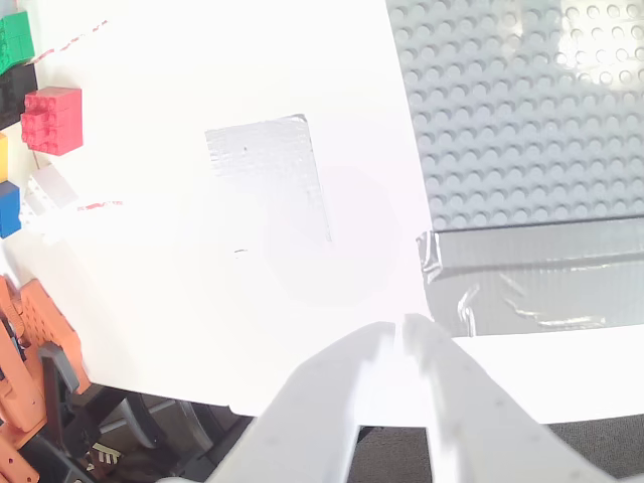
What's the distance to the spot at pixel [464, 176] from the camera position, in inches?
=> Close to 8.1 in.
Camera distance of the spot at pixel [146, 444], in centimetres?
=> Roughly 48.4 cm.
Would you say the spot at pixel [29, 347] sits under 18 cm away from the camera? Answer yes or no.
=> no
